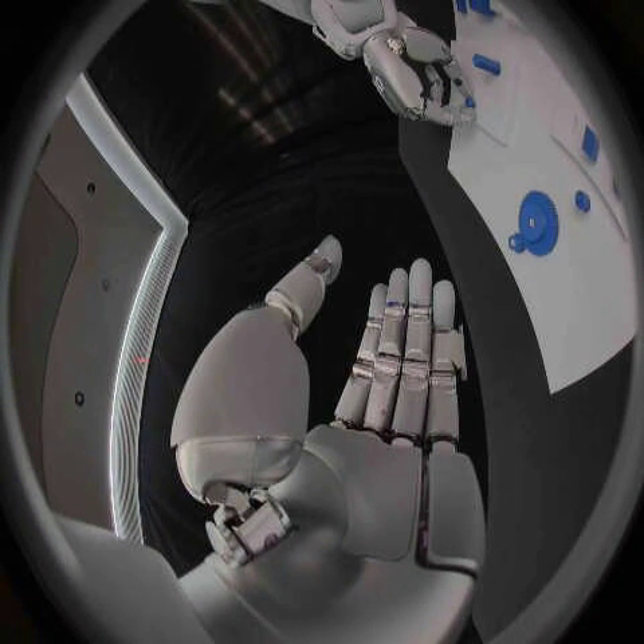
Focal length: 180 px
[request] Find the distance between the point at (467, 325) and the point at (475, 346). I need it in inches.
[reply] About 1.8 inches apart.
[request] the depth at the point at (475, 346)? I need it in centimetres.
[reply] The camera is 29.7 centimetres from the point at (475, 346).
